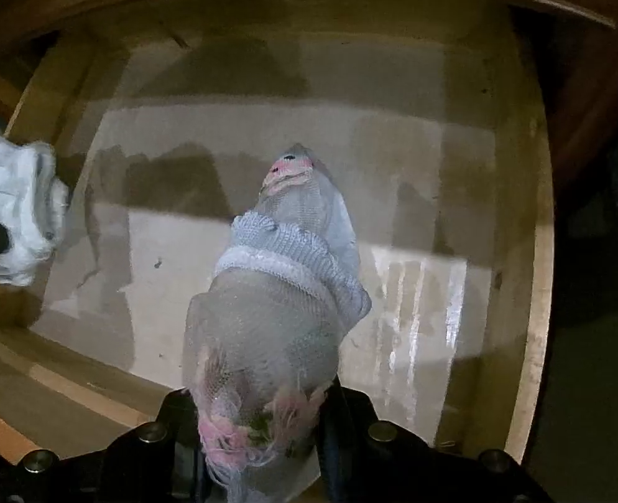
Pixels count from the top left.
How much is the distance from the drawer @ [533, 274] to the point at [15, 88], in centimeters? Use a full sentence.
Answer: The actual distance between the drawer @ [533, 274] and the point at [15, 88] is close to 37.0cm.
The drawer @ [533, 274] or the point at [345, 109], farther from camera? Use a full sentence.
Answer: When the drawer @ [533, 274] and the point at [345, 109] are compared by camera distance, the farther is the point at [345, 109].
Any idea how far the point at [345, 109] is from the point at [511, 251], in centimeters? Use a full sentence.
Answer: The point at [511, 251] lies at a distance from the point at [345, 109] of about 14.3cm.
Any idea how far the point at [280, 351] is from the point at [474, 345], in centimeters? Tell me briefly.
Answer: The point at [280, 351] and the point at [474, 345] are 15.4cm apart.
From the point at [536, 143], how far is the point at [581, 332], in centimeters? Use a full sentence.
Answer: A straight line from the point at [536, 143] to the point at [581, 332] would be 16.9cm long.
